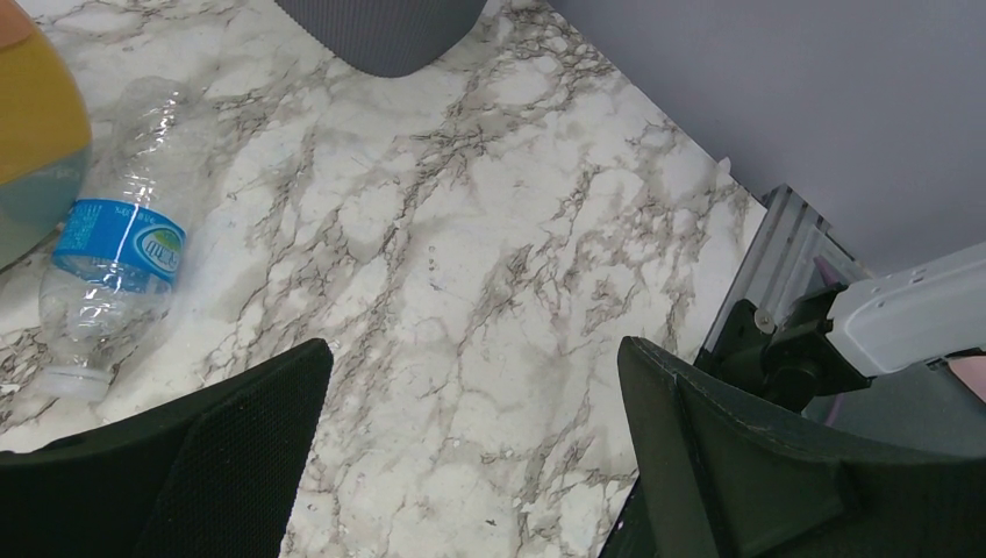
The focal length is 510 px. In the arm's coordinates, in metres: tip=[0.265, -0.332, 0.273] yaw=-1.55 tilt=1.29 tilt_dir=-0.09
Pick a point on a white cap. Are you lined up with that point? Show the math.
White cap: at (77, 383)
Spot straight below the gripper: (356, 437)
Error right in the picture ≈ -0.178 m
Error up in the picture ≈ 0.027 m
Picture right, in the arm's axes = (cos(yaw), sin(yaw)) = (cos(-1.55), sin(-1.55)) = (0.021, -1.000)
Picture up, in the arm's axes = (-sin(yaw), cos(yaw)) = (1.000, 0.021)
Move = error right * picture right + error up * picture up = -0.178 * (0.021, -1.000) + 0.027 * (1.000, 0.021) = (0.023, 0.179) m
New position = tip + move = (0.265, -0.332) + (0.023, 0.179) = (0.288, -0.153) m
Length of the move = sqrt(0.023^2 + 0.179^2) = 0.180 m
Lined up (within 0.02 m)? 0.180 >= 0.02, so no
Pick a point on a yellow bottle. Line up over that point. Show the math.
Yellow bottle: at (45, 136)
Spot straight below the gripper: (356, 437)
Error right in the picture ≈ -0.187 m
Error up in the picture ≈ 0.133 m
Picture right, in the arm's axes = (cos(yaw), sin(yaw)) = (cos(-1.55), sin(-1.55)) = (0.021, -1.000)
Picture up, in the arm's axes = (-sin(yaw), cos(yaw)) = (1.000, 0.021)
Move = error right * picture right + error up * picture up = -0.187 * (0.021, -1.000) + 0.133 * (1.000, 0.021) = (0.129, 0.190) m
New position = tip + move = (0.265, -0.332) + (0.129, 0.190) = (0.394, -0.142) m
Length of the move = sqrt(0.129^2 + 0.190^2) = 0.230 m
Lined up already (within 0.02 m)? 0.230 >= 0.02, so no
